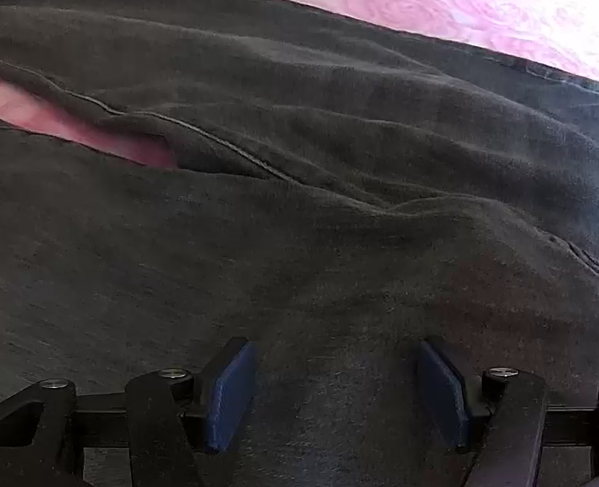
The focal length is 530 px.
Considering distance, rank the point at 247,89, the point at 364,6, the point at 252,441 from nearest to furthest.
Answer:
1. the point at 252,441
2. the point at 247,89
3. the point at 364,6

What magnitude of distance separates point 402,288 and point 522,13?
44.7cm

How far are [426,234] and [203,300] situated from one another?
81mm

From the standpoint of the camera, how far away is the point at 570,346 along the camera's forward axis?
0.535ft

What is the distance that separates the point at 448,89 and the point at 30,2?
1.099 ft

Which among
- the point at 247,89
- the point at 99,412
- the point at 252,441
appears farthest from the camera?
the point at 247,89

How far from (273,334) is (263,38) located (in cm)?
22.6

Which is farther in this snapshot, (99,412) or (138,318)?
(138,318)

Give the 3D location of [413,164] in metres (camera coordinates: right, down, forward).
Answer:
(0.051, -0.036, 0.236)

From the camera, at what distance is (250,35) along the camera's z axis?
1.106 feet

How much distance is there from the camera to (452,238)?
182 millimetres

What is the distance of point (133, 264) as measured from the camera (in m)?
0.191

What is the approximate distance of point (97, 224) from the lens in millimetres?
202

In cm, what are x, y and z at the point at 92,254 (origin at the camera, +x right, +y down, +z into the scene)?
(-7.9, 0.5, 19.2)

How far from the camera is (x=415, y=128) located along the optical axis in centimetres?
24.6

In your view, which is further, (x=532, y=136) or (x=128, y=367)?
(x=532, y=136)

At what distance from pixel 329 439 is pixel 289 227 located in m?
0.084

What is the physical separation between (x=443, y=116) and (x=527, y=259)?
105 millimetres

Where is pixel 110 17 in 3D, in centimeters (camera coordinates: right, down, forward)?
(-13.1, -15.2, 32.5)

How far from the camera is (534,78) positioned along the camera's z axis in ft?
1.075

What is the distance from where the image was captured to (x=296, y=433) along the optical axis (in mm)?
149

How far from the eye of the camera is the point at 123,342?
0.169 meters

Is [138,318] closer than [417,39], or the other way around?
[138,318]
